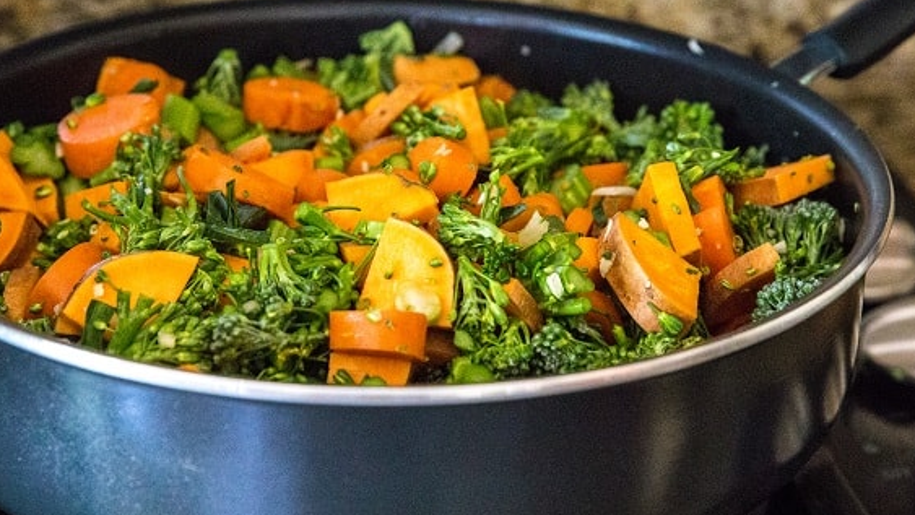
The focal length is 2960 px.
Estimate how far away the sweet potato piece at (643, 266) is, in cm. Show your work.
Edge pixels: (600, 240), (696, 320)
Actual size ≈ 4.0 cm
Size in pixels = √((696 − 600)² + (320 − 240)²) = 125 px
Depth = focal length × actual size ÷ size in pixels = 2960 × 4.0 ÷ 125 = 94.7 cm
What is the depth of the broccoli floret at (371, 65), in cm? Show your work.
Edge pixels: (323, 85), (411, 31)
Actual size ≈ 3.8 cm
Size in pixels = √((411 − 323)² + (85 − 31)²) = 103 px
Depth = focal length × actual size ÷ size in pixels = 2960 × 3.8 ÷ 103 = 109.2 cm
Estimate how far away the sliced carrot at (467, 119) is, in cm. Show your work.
Edge pixels: (433, 99), (488, 162)
Actual size ≈ 2.9 cm
Size in pixels = √((488 − 433)² + (162 − 99)²) = 84 px
Depth = focal length × actual size ÷ size in pixels = 2960 × 2.9 ÷ 84 = 102.2 cm
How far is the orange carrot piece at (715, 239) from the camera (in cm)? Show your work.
Edge pixels: (710, 207), (721, 270)
Actual size ≈ 2.1 cm
Size in pixels = √((721 − 710)² + (270 − 207)²) = 64 px
Depth = focal length × actual size ÷ size in pixels = 2960 × 2.1 ÷ 64 = 97.1 cm
